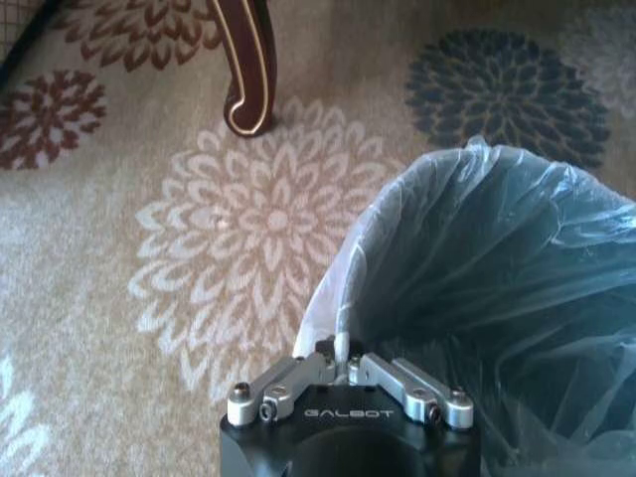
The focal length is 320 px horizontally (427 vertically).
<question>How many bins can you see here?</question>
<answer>One</answer>
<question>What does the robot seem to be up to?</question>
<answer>Handling a lined trash bin</answer>
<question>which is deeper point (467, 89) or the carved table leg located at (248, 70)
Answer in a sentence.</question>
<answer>Between point (467, 89) and the carved table leg located at (248, 70), the more distant from the lens is point (467, 89).</answer>
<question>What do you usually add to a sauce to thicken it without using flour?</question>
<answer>Cornstarch</answer>
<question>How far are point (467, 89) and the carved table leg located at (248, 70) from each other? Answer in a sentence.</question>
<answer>As the crow flies, point (467, 89) to the carved table leg located at (248, 70) is 43.4 centimeters.</answer>
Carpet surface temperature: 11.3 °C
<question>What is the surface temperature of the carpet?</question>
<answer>The carpet's surface temperature is 11.3 °C.</answer>
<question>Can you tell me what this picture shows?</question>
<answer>A robot gripper is at the rim of a bin lined with a clear plastic bag, on a beige carpet with flower patterns, near a curved dark red furniture leg.</answer>
